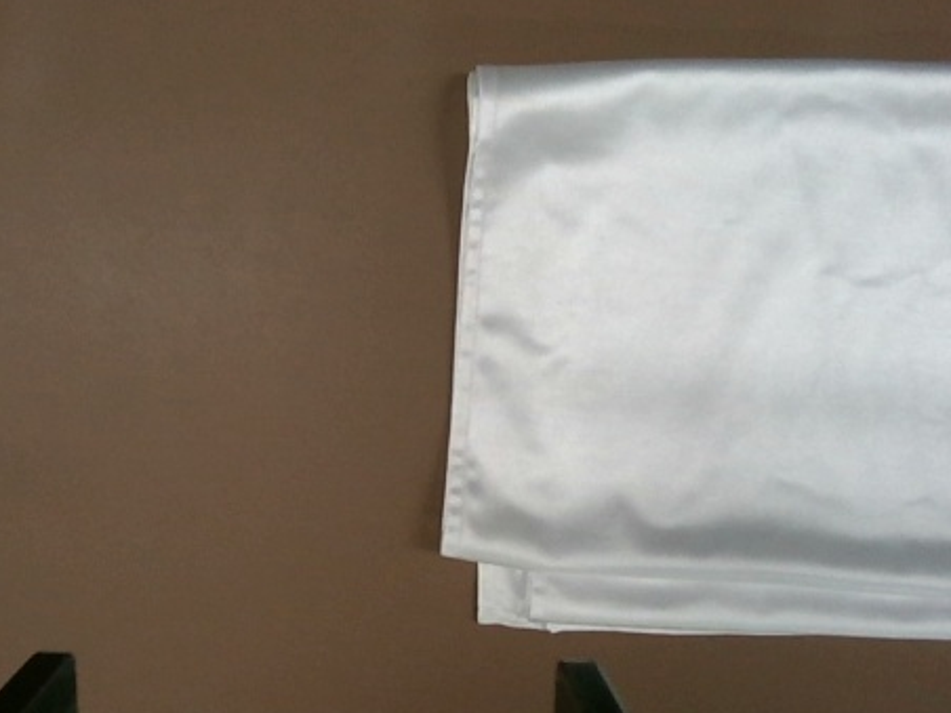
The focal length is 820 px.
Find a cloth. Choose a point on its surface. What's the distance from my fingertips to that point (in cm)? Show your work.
Where the fingertips would meet: at (317, 697), depth ≈ 16.4 cm
Cloth: at (743, 402), depth ≈ 51.3 cm
Forward = object depth - fingertip depth = 51.3 - 16.4 = 34.9 cm
Right of the fingertips ≈ 24.7 cm
Down from the fingertips ≈ -5.4 cm
Distance = sqrt(forward^2 + right^2 + down^2) = sqrt(34.9^2 + 24.7^2 + (-5.4)^2) = 43.1 cm
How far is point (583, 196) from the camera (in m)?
0.51
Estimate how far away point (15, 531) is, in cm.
55.1
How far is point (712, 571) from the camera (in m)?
0.52
